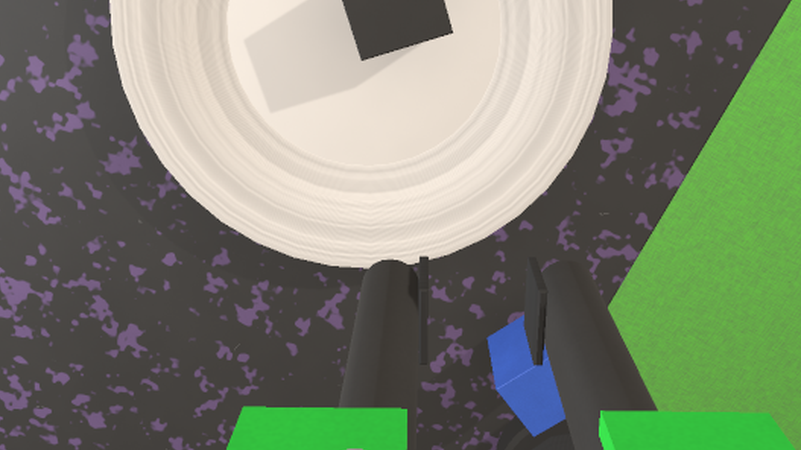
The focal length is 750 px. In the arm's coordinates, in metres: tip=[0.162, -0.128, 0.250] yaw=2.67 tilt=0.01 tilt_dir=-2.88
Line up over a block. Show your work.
Block: at (394, 5)
Spot straight below the gripper: (441, 76)
Error right in the picture ≈ -0.023 m
Error up in the picture ≈ 0.039 m
Picture right, in the arm's axes = (cos(yaw), sin(yaw)) = (cos(2.67), sin(2.67)) = (-0.891, 0.454)
Picture up, in the arm's axes = (-sin(yaw), cos(yaw)) = (-0.454, -0.891)
Move = error right × picture right + error up × picture up = -0.023 × (-0.891, 0.454) + 0.039 × (-0.454, -0.891) = (0.003, -0.045) m
Target = tip + move = (0.162, -0.128) + (0.003, -0.045) = (0.165, -0.173) m
Length of the move = √(0.003² + (-0.045)²) = 0.045 m
Lined up already (within 0.02 m)? 0.045 ≥ 0.02, so no
